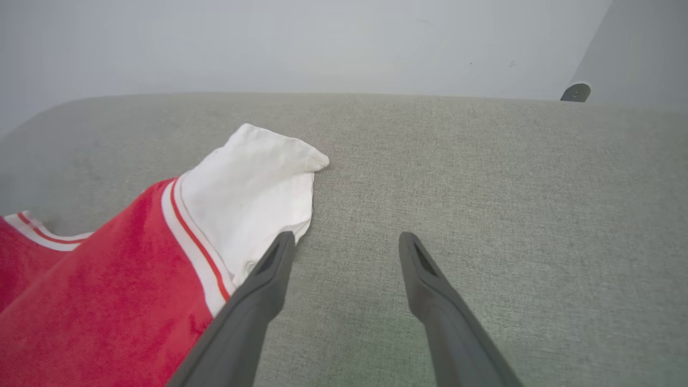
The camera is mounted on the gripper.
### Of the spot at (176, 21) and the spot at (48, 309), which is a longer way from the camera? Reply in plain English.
Between the spot at (176, 21) and the spot at (48, 309), the one lying at greater depth is the spot at (176, 21).

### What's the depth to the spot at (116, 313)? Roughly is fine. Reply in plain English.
The distance between the camera and the spot at (116, 313) comes out to 16 centimeters.

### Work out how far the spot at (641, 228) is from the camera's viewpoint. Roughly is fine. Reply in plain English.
In camera coordinates, the spot at (641, 228) has a depth of 18 centimeters.

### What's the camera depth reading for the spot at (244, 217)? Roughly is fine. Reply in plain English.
The range from the camera to the spot at (244, 217) is 20 centimeters.

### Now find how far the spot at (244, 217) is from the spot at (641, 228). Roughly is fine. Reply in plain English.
In the real scene, the spot at (641, 228) and the spot at (244, 217) are separated by 29 centimeters, point to point.

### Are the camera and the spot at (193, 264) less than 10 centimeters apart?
no

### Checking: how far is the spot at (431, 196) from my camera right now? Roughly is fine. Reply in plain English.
From where the picture was taken, the spot at (431, 196) is about 21 centimeters away.

